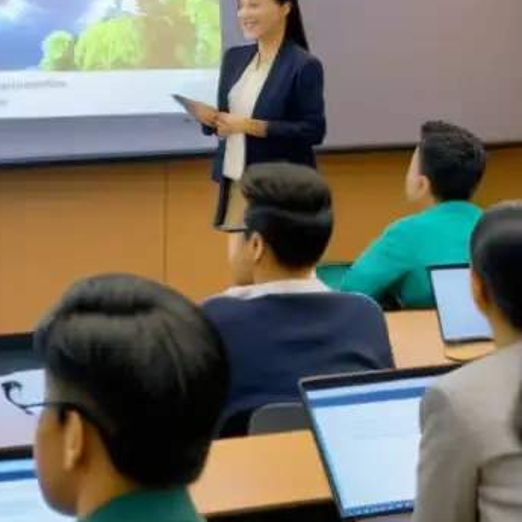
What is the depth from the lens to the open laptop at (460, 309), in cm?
444.1
